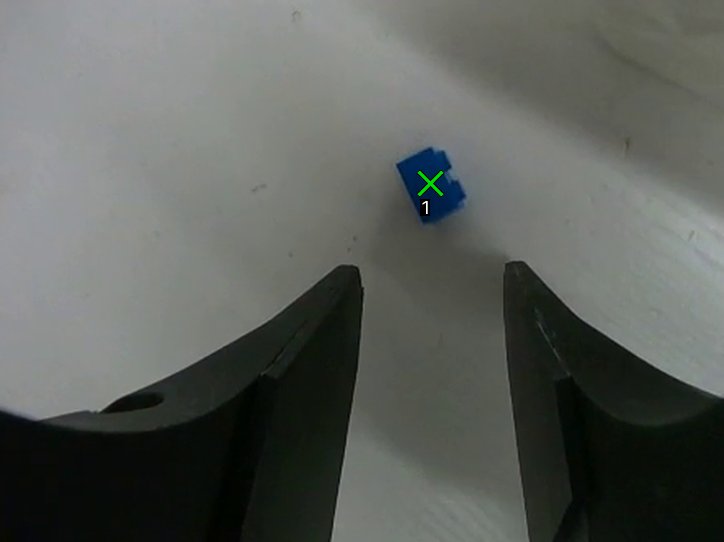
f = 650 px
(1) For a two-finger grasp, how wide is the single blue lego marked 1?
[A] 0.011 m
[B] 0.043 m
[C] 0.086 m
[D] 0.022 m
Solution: A
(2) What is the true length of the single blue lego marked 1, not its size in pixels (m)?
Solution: 0.017 m.
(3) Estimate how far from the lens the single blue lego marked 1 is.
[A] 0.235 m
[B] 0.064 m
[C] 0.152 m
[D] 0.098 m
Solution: C
